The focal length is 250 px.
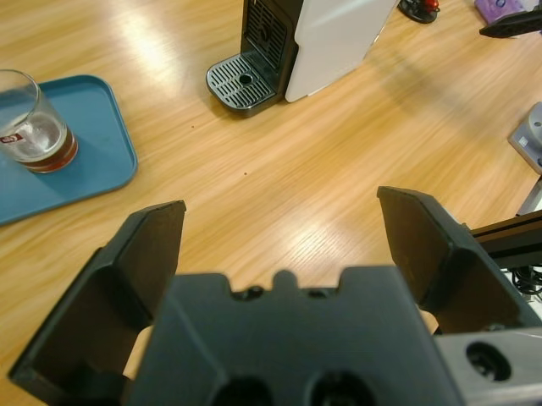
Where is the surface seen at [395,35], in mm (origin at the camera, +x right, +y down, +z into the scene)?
(243, -376, 507)

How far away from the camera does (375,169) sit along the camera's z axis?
0.395m

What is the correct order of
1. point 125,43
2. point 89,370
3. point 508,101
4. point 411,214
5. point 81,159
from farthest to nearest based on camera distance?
point 508,101
point 125,43
point 81,159
point 411,214
point 89,370

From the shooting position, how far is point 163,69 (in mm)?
364

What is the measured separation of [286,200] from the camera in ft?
1.138

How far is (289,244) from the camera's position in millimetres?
329

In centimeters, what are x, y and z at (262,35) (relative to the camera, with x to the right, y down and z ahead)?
(-1.9, -23.6, 32.0)

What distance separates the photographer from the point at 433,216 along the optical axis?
0.274 ft

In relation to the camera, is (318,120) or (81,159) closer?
(81,159)

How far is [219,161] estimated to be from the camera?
34.2 centimetres

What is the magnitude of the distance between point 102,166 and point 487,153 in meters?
0.628

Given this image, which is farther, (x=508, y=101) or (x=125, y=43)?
(x=508, y=101)

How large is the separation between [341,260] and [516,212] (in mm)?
353

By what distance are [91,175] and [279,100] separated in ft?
0.918

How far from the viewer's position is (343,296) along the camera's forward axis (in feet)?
0.169

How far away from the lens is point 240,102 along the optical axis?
345 millimetres

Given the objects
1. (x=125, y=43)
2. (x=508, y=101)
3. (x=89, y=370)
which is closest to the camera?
(x=89, y=370)

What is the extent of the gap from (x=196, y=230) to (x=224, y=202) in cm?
5.1

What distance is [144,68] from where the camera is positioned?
1.177 feet

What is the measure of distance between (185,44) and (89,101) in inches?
6.56

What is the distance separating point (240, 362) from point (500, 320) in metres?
0.065

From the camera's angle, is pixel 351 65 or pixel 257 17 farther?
pixel 351 65

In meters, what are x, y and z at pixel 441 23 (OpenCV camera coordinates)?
(0.377, -0.448, 0.559)
